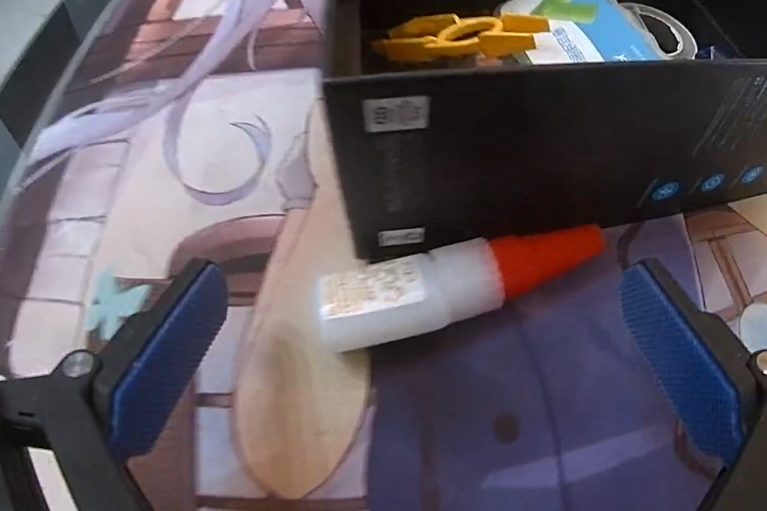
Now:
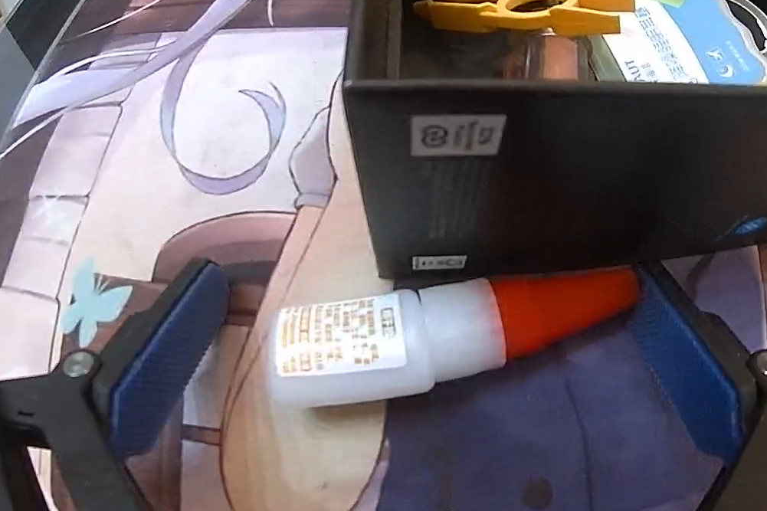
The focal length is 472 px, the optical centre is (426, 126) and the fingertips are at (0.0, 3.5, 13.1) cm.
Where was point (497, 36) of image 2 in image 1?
[439, 62]
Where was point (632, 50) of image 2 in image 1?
[546, 58]
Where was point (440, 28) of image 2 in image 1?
[393, 60]
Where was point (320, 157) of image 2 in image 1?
[302, 170]
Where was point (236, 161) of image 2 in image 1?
[232, 178]
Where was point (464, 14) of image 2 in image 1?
[412, 48]
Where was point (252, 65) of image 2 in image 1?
[239, 102]
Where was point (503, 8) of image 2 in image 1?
[442, 40]
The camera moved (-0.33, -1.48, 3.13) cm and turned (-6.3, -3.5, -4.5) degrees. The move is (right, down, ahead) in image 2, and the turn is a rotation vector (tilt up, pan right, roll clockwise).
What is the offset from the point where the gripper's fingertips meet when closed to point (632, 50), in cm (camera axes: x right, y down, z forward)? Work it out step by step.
Match in image 1: (546, 58)
Lens distortion: too large to triangulate
Depth by eye: about 13.6 cm
Right of the camera: about 6.4 cm
Down from the camera: about -2.4 cm
Offset = (right, down, depth) - fingertips = (6.4, -2.4, 13.6) - (0.0, 3.5, 13.1) = (6.4, -5.9, 0.5) cm
Is that point where the fingertips would close? no
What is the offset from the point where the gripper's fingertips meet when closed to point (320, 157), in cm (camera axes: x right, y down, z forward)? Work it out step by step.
Match in image 1: (302, 170)
Lens distortion: small
With the camera's turn undone = (302, 170) rotated by (6.3, 3.5, 4.5) degrees = (332, 109)
Parallax in y = 109 - 157 = -48 px
Pixels from centre = 109 - 126 = -17 px
Depth = (focal length * move down - pixels from centre * move ahead) / parallax = (472 * (-1.48) - (-17) * 3.13) / (-48) = (-698.56 - (-53.21)) / (-48) = -645.35 / (-48) = 13.4 cm
Right of the camera = (x - centre x) * depth / focal length = (320 - 426) * 13.4 / 472 = -3.0 cm
Down from the camera = (y - centre y) * depth / focal length = (157 - 126) * 13.4 / 472 = 0.9 cm
Offset = (right, down, depth) - fingertips = (-3.0, 0.9, 13.4) - (0.0, 3.5, 13.1) = (-3.0, -2.6, 0.3) cm
Is that point where the fingertips would close? no
